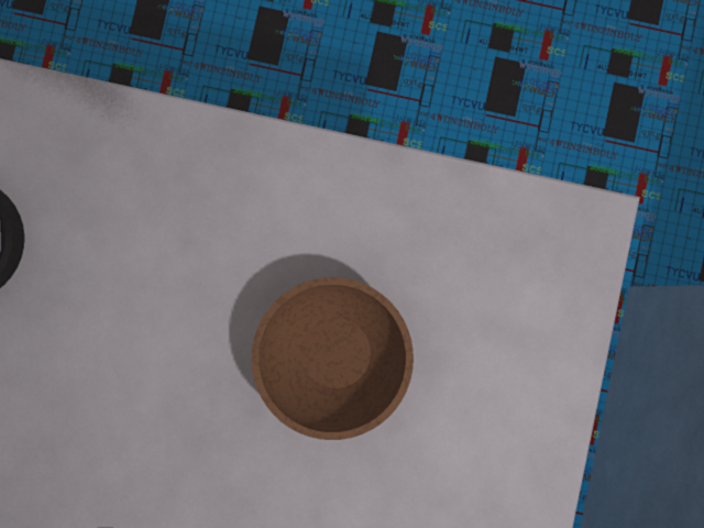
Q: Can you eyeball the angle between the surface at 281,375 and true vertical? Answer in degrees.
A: 36
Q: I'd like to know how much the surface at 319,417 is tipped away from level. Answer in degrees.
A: 61
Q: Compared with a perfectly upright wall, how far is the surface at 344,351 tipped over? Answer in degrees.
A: 90
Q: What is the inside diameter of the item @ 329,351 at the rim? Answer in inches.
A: 3.8
